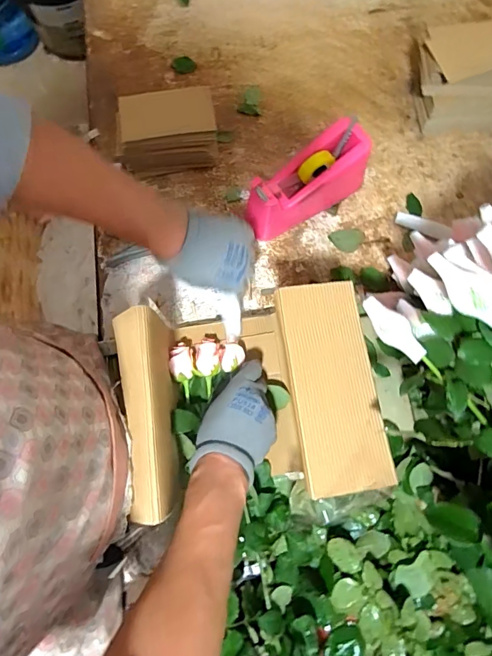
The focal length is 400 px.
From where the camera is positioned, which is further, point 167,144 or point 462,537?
point 167,144

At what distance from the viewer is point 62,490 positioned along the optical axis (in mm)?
330

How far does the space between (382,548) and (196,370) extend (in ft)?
1.06

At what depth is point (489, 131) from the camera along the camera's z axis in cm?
62.1

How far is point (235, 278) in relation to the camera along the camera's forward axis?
1.523 ft

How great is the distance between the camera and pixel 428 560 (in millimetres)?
533

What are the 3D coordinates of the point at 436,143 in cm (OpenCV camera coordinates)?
(32.6, -31.8, 63.9)

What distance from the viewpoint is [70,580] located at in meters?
0.38

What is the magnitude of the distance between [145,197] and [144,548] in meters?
0.43

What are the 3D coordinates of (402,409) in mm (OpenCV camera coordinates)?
(215, 105, 559)

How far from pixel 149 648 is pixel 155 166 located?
0.57 m

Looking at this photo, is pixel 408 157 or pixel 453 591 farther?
pixel 408 157

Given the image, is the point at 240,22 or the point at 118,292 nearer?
the point at 118,292

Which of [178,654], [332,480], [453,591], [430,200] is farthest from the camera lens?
[430,200]

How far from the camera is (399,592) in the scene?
51.7 centimetres

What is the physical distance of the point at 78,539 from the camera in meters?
0.36

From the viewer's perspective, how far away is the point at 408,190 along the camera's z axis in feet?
2.05

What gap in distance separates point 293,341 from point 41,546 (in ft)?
0.90

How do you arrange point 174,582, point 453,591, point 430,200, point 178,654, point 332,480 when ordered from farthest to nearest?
1. point 430,200
2. point 453,591
3. point 332,480
4. point 174,582
5. point 178,654

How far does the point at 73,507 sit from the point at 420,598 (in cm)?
43.9

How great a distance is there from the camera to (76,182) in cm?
38.0

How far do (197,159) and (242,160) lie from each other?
75 mm

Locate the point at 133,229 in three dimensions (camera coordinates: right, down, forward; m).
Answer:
(-0.116, -0.106, 0.419)
